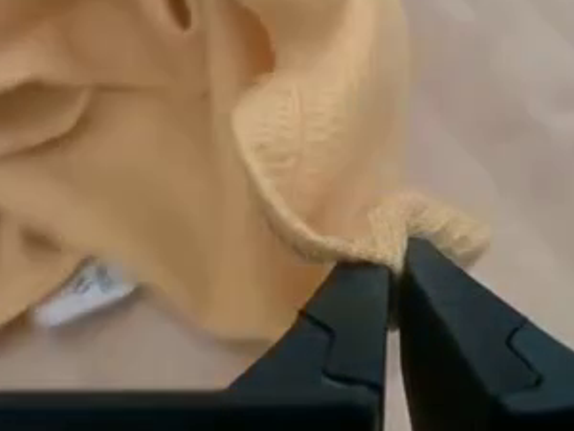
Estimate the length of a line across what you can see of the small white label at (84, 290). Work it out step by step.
Real span: about 3.5 cm
Opposite edges: (32, 317), (121, 272)
Span in the image = sqrt((121 - 32)^2 + (317 - 272)^2) = 100 px
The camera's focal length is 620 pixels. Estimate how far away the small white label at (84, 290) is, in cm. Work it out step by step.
Depth = focal length * real span / span in the image = 620 * 3.5 / 100 = 21.7 cm
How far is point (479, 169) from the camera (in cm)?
28.7
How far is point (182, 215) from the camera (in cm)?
24.3
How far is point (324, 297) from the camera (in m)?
0.079
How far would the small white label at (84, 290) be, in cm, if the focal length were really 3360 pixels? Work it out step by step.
Depth = focal length * real span / span in the image = 3360 * 3.5 / 100 = 117.6 cm
